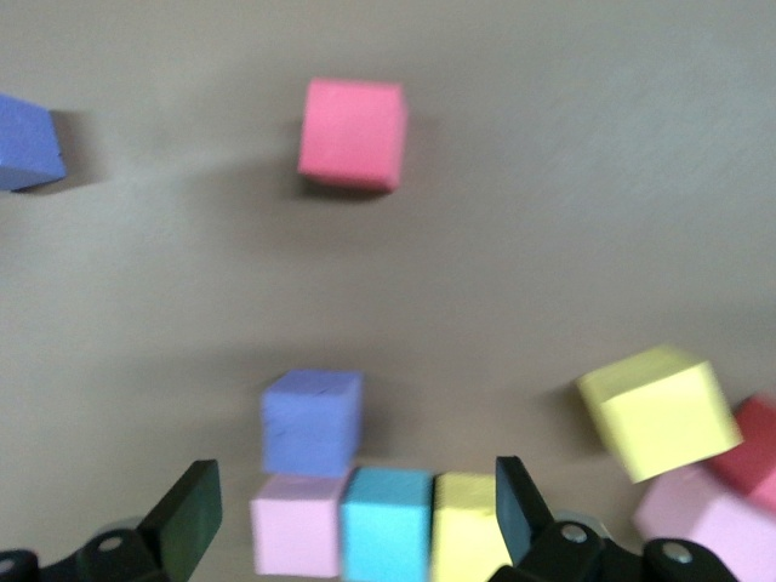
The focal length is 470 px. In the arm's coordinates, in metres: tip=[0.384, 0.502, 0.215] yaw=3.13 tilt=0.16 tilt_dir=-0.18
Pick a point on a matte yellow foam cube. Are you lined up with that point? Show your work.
Matte yellow foam cube: pixel (656, 403)
Where the gripper would land: (417, 342)
Offset right in the image ≈ 0.162 m
Offset up in the image ≈ -0.027 m
Image right, in the arm's axes = (cos(yaw), sin(yaw)) = (cos(3.13), sin(3.13)) = (-1.000, 0.012)
Image up, in the arm's axes = (-sin(yaw), cos(yaw)) = (-0.012, -1.000)
Move = offset right × image right + offset up × image up = 0.162 × (-1.000, 0.012) + (-0.027) × (-0.012, -1.000) = (-0.162, 0.029) m
New position = tip + move = (0.384, 0.502) + (-0.162, 0.029) = (0.222, 0.531) m
Distance to move = √((-0.162)² + 0.029²) = 0.165 m
Lined up (within 0.02 m)? 0.165 ≥ 0.02, so no
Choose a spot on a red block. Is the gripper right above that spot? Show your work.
Red block: pixel (747, 466)
Where the gripper would land: (417, 342)
Offset right in the image ≈ 0.229 m
Offset up in the image ≈ -0.075 m
Image right, in the arm's axes = (cos(yaw), sin(yaw)) = (cos(3.13), sin(3.13)) = (-1.000, 0.012)
Image up, in the arm's axes = (-sin(yaw), cos(yaw)) = (-0.012, -1.000)
Move = offset right × image right + offset up × image up = 0.229 × (-1.000, 0.012) + (-0.075) × (-0.012, -1.000) = (-0.228, 0.078) m
New position = tip + move = (0.384, 0.502) + (-0.228, 0.078) = (0.156, 0.580) m
Distance to move = √((-0.228)² + 0.078²) = 0.241 m
Lined up (within 0.02 m)? 0.241 ≥ 0.02, so no
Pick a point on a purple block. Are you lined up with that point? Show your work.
Purple block: pixel (295, 512)
Where the gripper would land: (417, 342)
Offset right in the image ≈ -0.084 m
Offset up in the image ≈ -0.115 m
Image right, in the arm's axes = (cos(yaw), sin(yaw)) = (cos(3.13), sin(3.13)) = (-1.000, 0.012)
Image up, in the arm's axes = (-sin(yaw), cos(yaw)) = (-0.012, -1.000)
Move = offset right × image right + offset up × image up = -0.084 × (-1.000, 0.012) + (-0.115) × (-0.012, -1.000) = (0.085, 0.114) m
New position = tip + move = (0.384, 0.502) + (0.085, 0.114) = (0.469, 0.616) m
Distance to move = √(0.085² + 0.114²) = 0.142 m
Lined up (within 0.02 m)? 0.142 ≥ 0.02, so no
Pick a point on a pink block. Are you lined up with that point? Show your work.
Pink block: pixel (354, 127)
Where the gripper would land: (417, 342)
Offset right in the image ≈ -0.034 m
Offset up in the image ≈ 0.156 m
Image right, in the arm's axes = (cos(yaw), sin(yaw)) = (cos(3.13), sin(3.13)) = (-1.000, 0.012)
Image up, in the arm's axes = (-sin(yaw), cos(yaw)) = (-0.012, -1.000)
Move = offset right × image right + offset up × image up = -0.034 × (-1.000, 0.012) + 0.156 × (-0.012, -1.000) = (0.032, -0.156) m
New position = tip + move = (0.384, 0.502) + (0.032, -0.156) = (0.416, 0.346) m
Distance to move = √(0.032² + (-0.156)²) = 0.159 m
Lined up (within 0.02 m)? 0.159 ≥ 0.02, so no
